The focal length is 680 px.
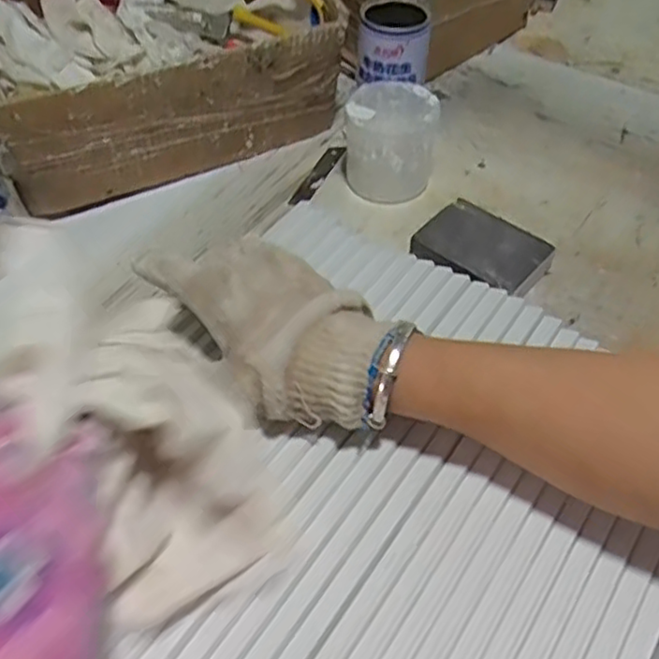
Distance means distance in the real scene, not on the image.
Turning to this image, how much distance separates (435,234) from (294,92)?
0.651 ft

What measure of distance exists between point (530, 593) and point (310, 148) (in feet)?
1.52

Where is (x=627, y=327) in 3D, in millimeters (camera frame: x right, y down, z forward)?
(233, -2, 535)

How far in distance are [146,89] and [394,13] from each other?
0.24 m

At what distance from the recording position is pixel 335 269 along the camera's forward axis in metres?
0.50

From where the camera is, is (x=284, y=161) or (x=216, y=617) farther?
(x=284, y=161)

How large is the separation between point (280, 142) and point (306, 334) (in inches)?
14.01

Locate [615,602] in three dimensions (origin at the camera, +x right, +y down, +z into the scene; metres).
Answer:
(0.142, 0.136, 0.341)

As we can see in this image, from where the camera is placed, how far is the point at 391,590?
0.35 metres

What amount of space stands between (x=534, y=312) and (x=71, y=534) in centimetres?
30.9

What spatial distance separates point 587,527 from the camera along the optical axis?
35.5 cm

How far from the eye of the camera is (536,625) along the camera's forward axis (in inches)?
13.51

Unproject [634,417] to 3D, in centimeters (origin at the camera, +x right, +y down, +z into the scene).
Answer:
(13.3, 3.9, 29.9)

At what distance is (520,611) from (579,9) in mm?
771

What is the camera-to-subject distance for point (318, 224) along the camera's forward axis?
0.51 metres

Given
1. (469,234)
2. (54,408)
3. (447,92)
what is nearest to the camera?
(54,408)

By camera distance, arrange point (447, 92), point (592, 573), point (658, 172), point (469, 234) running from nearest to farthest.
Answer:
point (592, 573)
point (469, 234)
point (658, 172)
point (447, 92)

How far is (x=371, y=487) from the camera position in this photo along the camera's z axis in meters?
0.38

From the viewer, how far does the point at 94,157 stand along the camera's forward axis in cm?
58.1

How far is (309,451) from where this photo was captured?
397 mm

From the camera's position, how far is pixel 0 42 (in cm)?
62.9

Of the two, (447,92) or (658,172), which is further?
(447,92)

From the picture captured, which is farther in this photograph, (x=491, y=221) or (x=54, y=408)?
(x=491, y=221)
